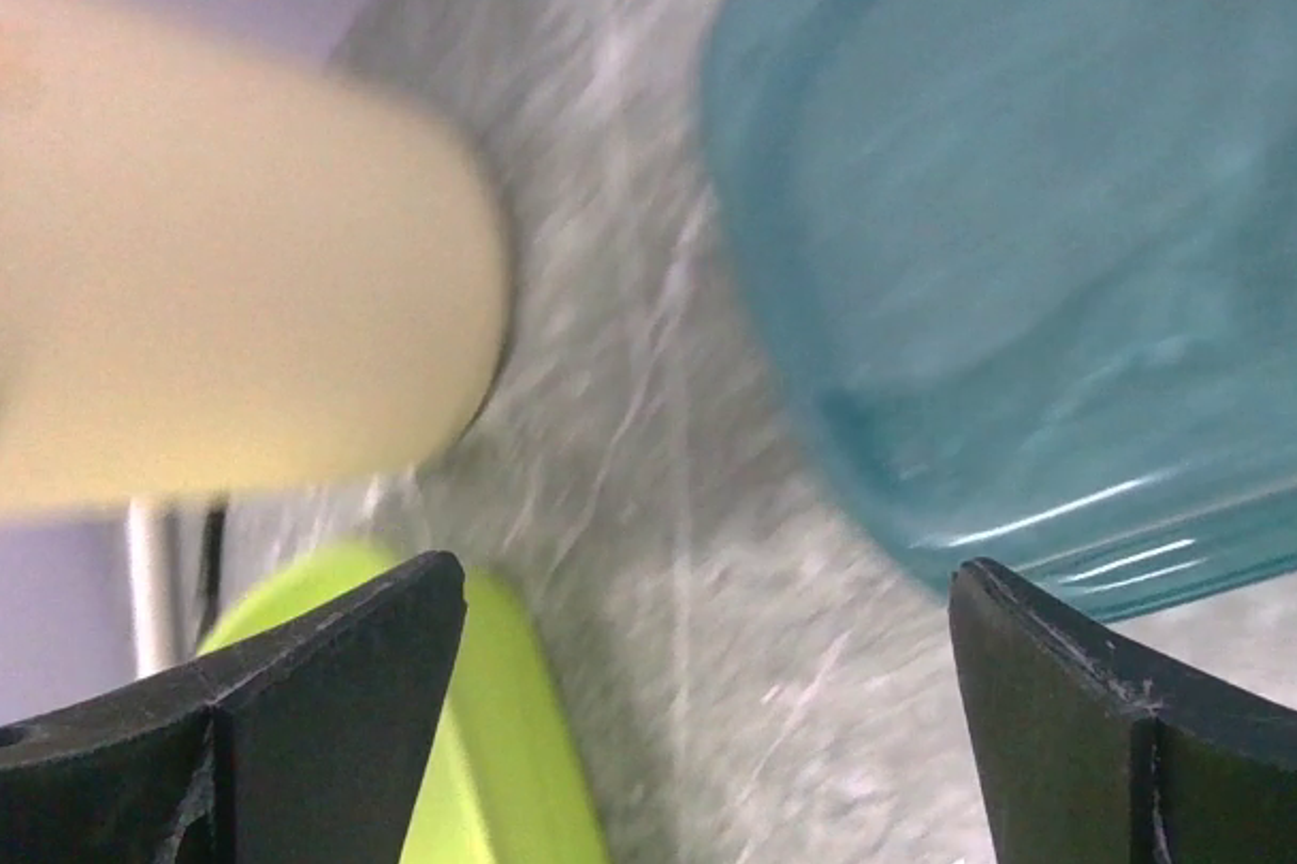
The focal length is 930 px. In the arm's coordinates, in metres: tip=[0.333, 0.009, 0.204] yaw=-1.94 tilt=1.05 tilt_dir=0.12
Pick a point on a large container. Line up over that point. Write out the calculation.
Large container: at (182, 282)
Going straight down, the gripper lands at: (1103, 518)
Offset right in the picture ≈ -0.277 m
Offset up in the picture ≈ 0.085 m
Picture right, in the arm's axes = (cos(yaw), sin(yaw)) = (cos(-1.94), sin(-1.94)) = (-0.361, -0.933)
Picture up, in the arm's axes = (-sin(yaw), cos(yaw)) = (0.933, -0.361)
Move = offset right × picture right + offset up × picture up = -0.277 × (-0.361, -0.933) + 0.085 × (0.933, -0.361) = (0.179, 0.228) m
New position = tip + move = (0.333, 0.009) + (0.179, 0.228) = (0.512, 0.237) m
Distance to move = √(0.179² + 0.228²) = 0.290 m
Already lined up (within 0.02 m)? 0.290 ≥ 0.02, so no
